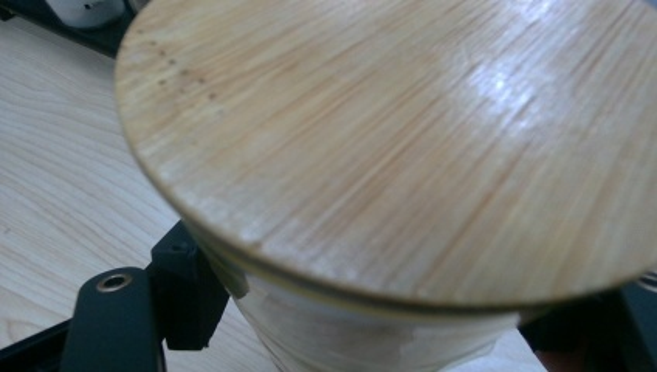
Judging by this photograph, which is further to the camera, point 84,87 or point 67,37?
point 67,37

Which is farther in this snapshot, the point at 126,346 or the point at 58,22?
the point at 58,22

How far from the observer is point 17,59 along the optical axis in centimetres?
29.2

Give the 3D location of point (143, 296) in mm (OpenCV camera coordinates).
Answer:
(-39, 23, 70)

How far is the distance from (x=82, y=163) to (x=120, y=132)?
1.29 inches

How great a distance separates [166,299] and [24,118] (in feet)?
0.877

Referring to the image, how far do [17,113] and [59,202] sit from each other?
103 mm

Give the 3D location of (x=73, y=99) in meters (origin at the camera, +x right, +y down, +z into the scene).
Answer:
(-0.201, -0.068, 0.264)

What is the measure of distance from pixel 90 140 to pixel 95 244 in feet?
0.288

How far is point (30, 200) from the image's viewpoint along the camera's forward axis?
211mm

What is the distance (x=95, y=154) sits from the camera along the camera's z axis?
0.763 feet

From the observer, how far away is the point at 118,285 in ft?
0.244

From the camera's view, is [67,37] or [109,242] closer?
[109,242]

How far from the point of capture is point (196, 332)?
81 millimetres

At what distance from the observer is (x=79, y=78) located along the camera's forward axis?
0.912 ft

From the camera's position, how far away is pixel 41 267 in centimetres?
18.7

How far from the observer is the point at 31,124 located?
9.75 inches

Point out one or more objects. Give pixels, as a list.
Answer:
- lid [402,140]
